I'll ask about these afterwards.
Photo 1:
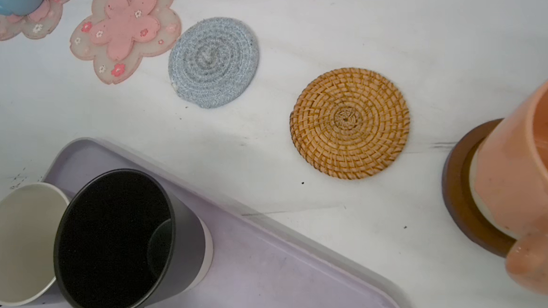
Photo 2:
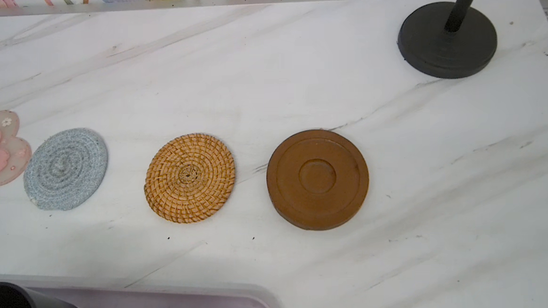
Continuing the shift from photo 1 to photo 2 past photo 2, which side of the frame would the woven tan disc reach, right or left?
left
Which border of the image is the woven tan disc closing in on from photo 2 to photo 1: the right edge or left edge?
right edge
